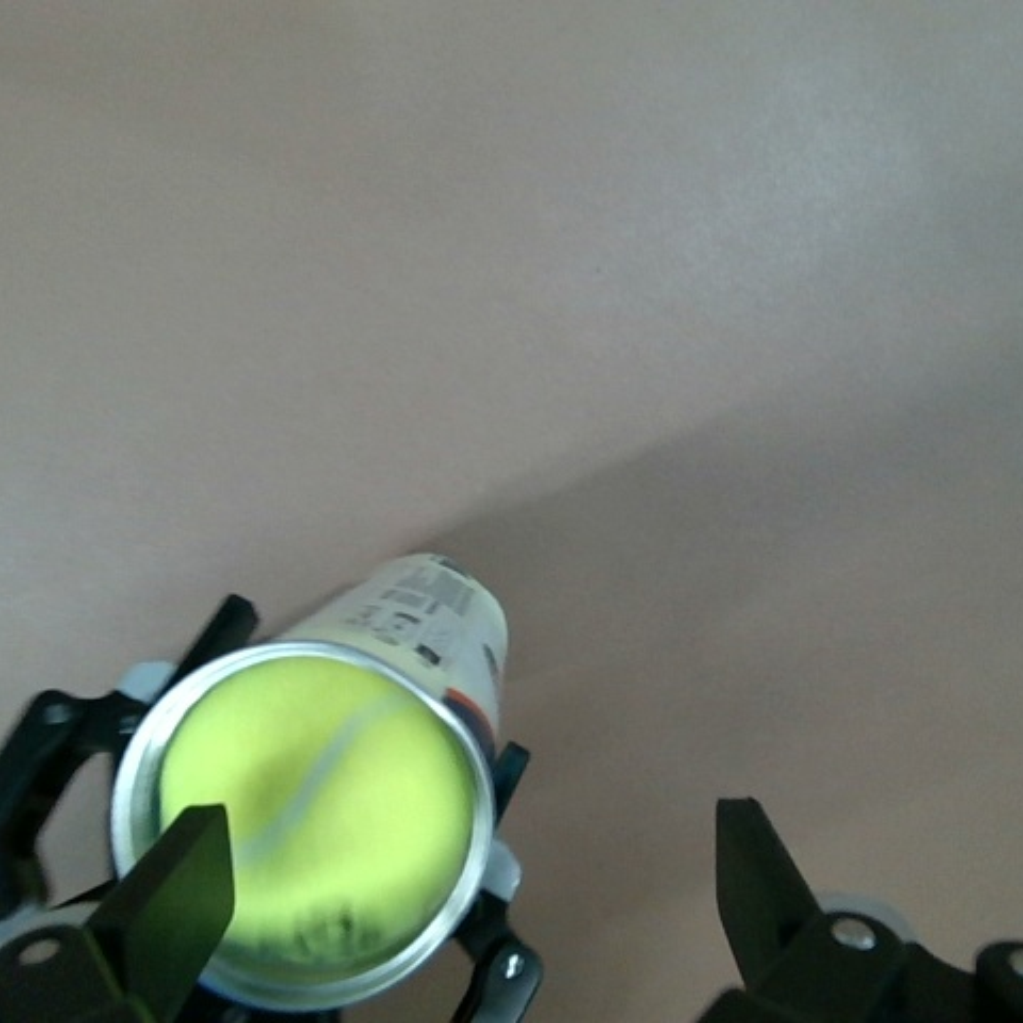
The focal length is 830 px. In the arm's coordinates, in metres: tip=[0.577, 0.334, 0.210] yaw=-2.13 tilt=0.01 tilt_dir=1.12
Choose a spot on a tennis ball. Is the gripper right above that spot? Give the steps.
Tennis ball: pixel (342, 778)
Going straight down, the gripper lands at: (478, 792)
Gap right in the image ≈ -0.029 m
Gap up in the image ≈ 0.002 m
Image right, in the arm's axes = (cos(yaw), sin(yaw)) = (cos(-2.13), sin(-2.13)) = (-0.531, -0.848)
Image up, in the arm's axes = (-sin(yaw), cos(yaw)) = (0.848, -0.531)
Move = gap right · image right + gap up · image up = -0.029 · (-0.531, -0.848) + 0.002 · (0.848, -0.531) = (0.017, 0.024) m
New position = tip + move = (0.577, 0.334) + (0.017, 0.024) = (0.594, 0.358) m
Length of the move = √(0.017² + 0.024²) = 0.029 m
Lined up (within 0.02 m)? 0.029 ≥ 0.02, so no
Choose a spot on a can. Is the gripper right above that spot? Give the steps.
Can: pixel (388, 616)
Going straight down, the gripper lands at: (478, 792)
Gap right in the image ≈ -0.024 m
Gap up in the image ≈ 0.029 m
Image right, in the arm's axes = (cos(yaw), sin(yaw)) = (cos(-2.13), sin(-2.13)) = (-0.531, -0.848)
Image up, in the arm's axes = (-sin(yaw), cos(yaw)) = (0.848, -0.531)
Move = gap right · image right + gap up · image up = -0.024 · (-0.531, -0.848) + 0.029 · (0.848, -0.531) = (0.037, 0.005) m
New position = tip + move = (0.577, 0.334) + (0.037, 0.005) = (0.614, 0.339) m
Length of the move = √(0.037² + 0.005²) = 0.037 m
Lined up (within 0.02 m)? 0.037 ≥ 0.02, so no
